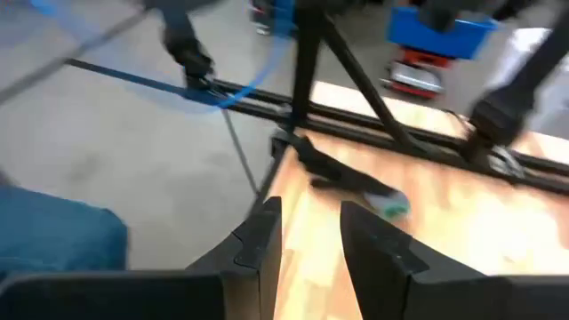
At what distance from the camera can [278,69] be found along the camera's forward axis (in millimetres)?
2098

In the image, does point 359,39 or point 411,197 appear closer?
point 411,197

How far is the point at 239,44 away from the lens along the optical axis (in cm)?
230.6

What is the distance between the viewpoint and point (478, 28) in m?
1.57

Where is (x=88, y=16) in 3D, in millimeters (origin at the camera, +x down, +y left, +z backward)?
(-1270, 1727, -2489)

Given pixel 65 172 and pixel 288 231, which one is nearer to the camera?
pixel 288 231

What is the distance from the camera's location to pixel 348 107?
675mm

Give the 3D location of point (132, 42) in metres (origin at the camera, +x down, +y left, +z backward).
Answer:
(-0.943, 1.208, -2.253)

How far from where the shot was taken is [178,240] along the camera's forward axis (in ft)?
3.98

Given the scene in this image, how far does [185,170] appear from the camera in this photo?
4.804 ft

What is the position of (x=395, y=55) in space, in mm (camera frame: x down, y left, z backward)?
(-742, -765, -2004)

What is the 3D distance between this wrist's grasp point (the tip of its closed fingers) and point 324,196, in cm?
41.1

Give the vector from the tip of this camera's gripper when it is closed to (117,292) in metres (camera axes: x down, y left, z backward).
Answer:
(-0.003, 0.031, 0.074)

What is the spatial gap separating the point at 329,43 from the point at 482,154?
1.188ft

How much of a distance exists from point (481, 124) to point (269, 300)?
1.813 ft

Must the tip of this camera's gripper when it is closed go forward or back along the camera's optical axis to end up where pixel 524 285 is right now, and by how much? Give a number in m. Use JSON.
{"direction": "back", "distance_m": 0.074}

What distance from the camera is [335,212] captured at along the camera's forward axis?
0.49 meters

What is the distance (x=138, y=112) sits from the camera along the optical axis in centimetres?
172.8

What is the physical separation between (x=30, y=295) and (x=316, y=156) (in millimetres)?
512

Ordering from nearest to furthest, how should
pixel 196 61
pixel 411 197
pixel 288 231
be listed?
pixel 288 231 < pixel 411 197 < pixel 196 61

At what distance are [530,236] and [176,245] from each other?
3.775 feet

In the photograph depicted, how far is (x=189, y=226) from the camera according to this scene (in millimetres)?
1261

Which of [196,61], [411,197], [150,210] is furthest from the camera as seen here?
[150,210]

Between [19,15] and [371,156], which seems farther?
[19,15]

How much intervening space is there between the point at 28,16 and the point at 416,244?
345.0cm

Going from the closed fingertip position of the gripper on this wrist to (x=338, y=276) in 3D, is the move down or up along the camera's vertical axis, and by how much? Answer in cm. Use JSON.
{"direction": "down", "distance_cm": 15.0}

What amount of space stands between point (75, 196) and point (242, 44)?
1.59 meters
